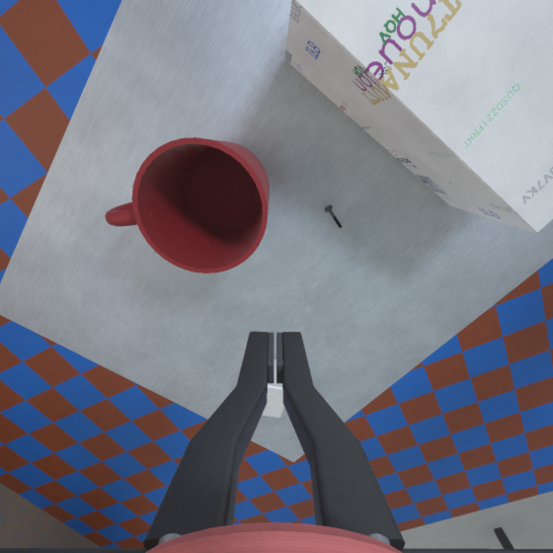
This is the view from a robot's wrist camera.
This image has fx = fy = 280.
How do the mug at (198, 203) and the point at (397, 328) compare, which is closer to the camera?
Pretty sure it's the mug at (198, 203).
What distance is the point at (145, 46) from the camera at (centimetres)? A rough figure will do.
The point at (145, 46) sits about 20 cm away.
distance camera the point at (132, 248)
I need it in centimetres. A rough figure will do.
27 cm from the camera.
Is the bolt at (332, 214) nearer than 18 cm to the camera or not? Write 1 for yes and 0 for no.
0
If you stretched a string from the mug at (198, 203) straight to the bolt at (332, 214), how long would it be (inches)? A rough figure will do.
I get 5 in.
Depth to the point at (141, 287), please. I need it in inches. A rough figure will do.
11 in from the camera.
